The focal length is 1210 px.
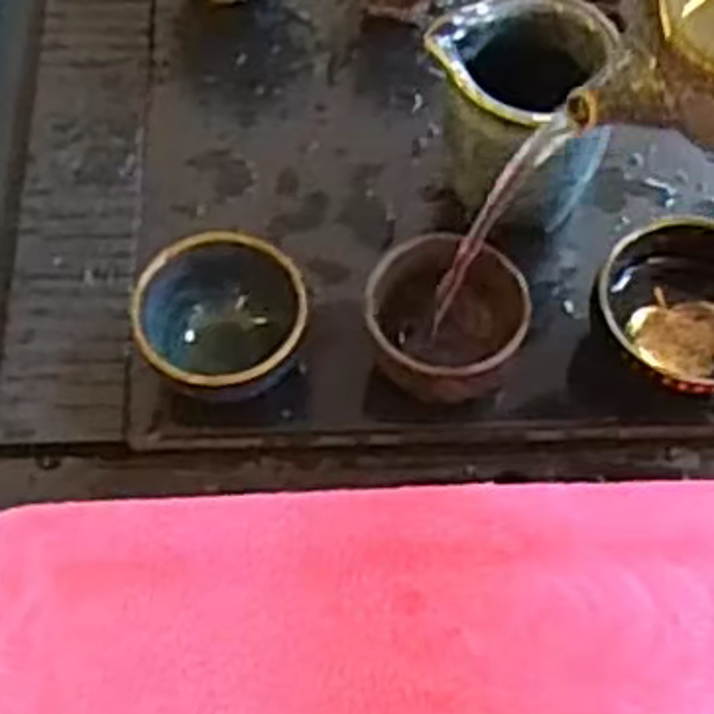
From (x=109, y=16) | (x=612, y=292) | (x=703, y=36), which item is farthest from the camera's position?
(x=109, y=16)

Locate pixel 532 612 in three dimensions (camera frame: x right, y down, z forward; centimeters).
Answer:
(6.0, 8.8, 41.3)

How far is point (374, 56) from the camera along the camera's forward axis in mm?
567

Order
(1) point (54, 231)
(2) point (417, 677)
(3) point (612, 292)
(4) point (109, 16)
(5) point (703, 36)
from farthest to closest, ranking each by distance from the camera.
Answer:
(4) point (109, 16)
(1) point (54, 231)
(3) point (612, 292)
(2) point (417, 677)
(5) point (703, 36)

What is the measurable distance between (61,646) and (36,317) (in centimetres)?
14.0

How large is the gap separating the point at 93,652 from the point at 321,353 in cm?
15.8

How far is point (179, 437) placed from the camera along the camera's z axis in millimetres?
471

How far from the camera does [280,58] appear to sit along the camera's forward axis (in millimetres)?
566

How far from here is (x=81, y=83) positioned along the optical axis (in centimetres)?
55.1

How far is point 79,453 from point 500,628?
0.575 feet

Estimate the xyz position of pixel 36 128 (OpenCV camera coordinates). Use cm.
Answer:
(-14.0, -10.0, 53.9)

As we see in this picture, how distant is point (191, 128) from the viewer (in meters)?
0.54

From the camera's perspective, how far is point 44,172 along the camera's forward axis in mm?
525

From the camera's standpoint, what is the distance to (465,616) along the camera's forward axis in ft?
1.35

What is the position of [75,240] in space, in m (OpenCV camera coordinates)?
(-0.116, -0.048, 0.507)

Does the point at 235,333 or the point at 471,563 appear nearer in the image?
the point at 471,563

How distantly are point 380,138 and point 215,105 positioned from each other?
0.251 ft

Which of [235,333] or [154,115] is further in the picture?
[154,115]

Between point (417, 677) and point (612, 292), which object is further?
point (612, 292)

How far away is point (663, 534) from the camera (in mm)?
428

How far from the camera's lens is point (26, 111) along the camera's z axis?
1.826ft

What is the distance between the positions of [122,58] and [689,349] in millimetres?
285
